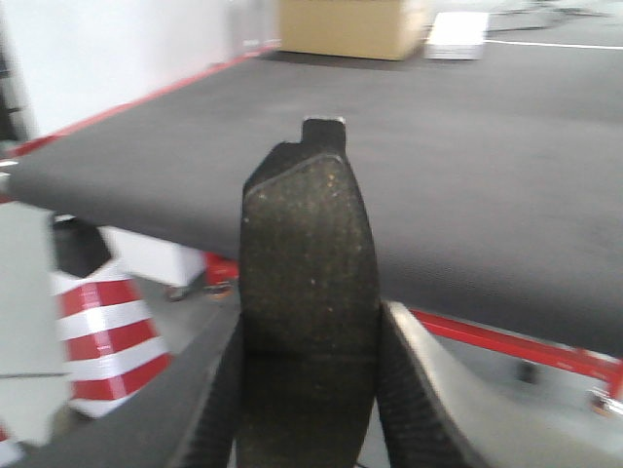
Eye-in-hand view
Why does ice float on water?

Ice floats because it is less dense than liquid water.

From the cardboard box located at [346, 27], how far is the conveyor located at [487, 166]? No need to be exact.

About 0.87 m.

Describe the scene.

A dark object with a rounded, elongated shape is in the foreground, between what look like gripper fingers. Behind it is a wide dark grey surface with red edging, with a tan box and a white item at the far side. A red and white striped object stands at the lower left, and the background is blurry.

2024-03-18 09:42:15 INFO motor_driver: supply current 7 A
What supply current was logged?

7 A

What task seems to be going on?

Holding or handling a dark object

